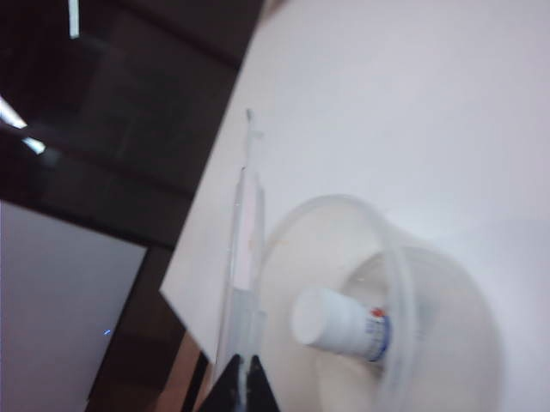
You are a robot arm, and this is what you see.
So how far away from us is pixel (175,205) in this picture? (Unit: cm)
About 230.6 cm.
How much more distant from the viewpoint is pixel (130,349) than pixel (357,246)? (Unit: cm)
My estimate is 184.8 cm.
camera to pixel (263,181) longer than camera to pixel (499,269)? Return a boolean.
true
Camera distance of pixel (460,291)? (Unit: cm)
I'd say 21.3 cm.
How far is pixel (459,356) from where the picture was taken? (Unit: cm)
It's roughly 20.1 cm from the lens.
What is the Euclidean distance between pixel (459,356) and pixel (460,291)? (Unit: cm)
They're about 3.4 cm apart.
